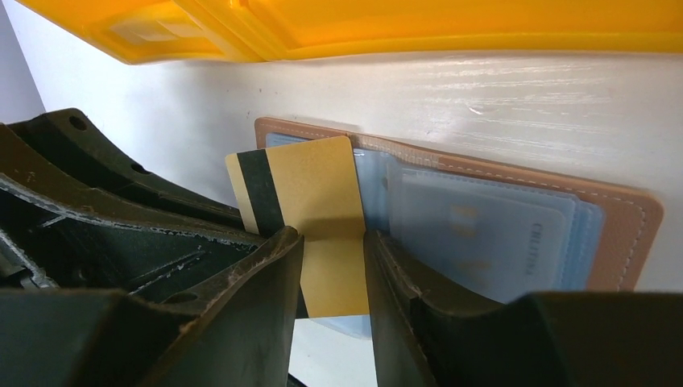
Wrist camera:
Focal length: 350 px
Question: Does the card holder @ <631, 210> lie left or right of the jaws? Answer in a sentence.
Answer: From the hand's current position, the card holder @ <631, 210> is to the right.

